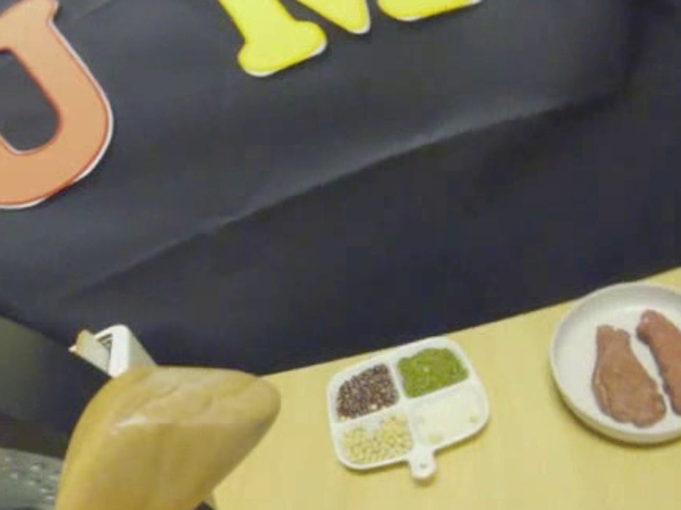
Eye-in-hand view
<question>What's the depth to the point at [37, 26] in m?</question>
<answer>about 0.527 m</answer>
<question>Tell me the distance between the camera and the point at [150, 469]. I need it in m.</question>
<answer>about 0.075 m</answer>
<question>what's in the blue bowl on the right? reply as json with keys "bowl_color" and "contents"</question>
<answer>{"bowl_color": "white, not blue", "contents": "two brownish-red pieces that look like meat"}</answer>
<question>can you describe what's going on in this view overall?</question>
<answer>a light wood-colored table sits in front of a dark backdrop with big orange and yellow letter shapes on it. on the table there's a white divided tray holding dark, green, pale yellow and white contents, plus a white dish with meat-like pieces on the right. a smooth tan wooden-looking object fills the lower left, close to the camera.</answer>
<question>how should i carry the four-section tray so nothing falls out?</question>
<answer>keep it level and move slowly</answer>
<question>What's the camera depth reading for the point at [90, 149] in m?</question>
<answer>about 0.600 m</answer>
